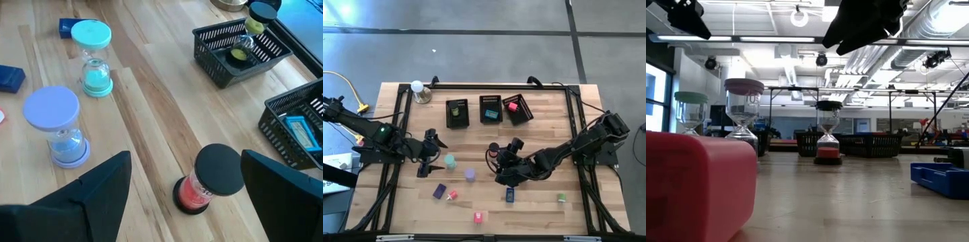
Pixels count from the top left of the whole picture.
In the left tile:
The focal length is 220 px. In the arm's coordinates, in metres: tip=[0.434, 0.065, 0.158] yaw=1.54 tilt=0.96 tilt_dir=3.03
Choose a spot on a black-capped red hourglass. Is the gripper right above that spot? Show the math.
Black-capped red hourglass: at (209, 178)
Where the gripper would land: (161, 218)
Offset right in the image ≈ 0.031 m
Offset up in the image ≈ 0.015 m
Image right, in the arm's axes = (cos(yaw), sin(yaw)) = (cos(1.54), sin(1.54)) = (0.031, 1.000)
Image up, in the arm's axes = (-sin(yaw), cos(yaw)) = (-1.000, 0.031)
Move = offset right × image right + offset up × image up = 0.031 × (0.031, 1.000) + 0.015 × (-1.000, 0.031) = (-0.014, 0.031) m
New position = tip + move = (0.434, 0.065) + (-0.014, 0.031) = (0.420, 0.096) m
Length of the move = √((-0.014)² + 0.031²) = 0.034 m
Lined up (within 0.02 m)? 0.034 ≥ 0.02, so no
